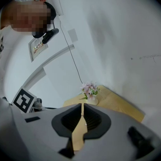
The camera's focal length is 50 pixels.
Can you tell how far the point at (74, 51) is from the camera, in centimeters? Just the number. 73.1
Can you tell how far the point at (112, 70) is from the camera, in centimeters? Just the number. 30.2
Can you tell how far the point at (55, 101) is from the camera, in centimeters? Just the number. 97.5
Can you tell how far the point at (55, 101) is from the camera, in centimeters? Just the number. 97.5
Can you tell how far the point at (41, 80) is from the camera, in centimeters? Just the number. 88.6
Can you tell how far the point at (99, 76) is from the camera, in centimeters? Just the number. 64.7
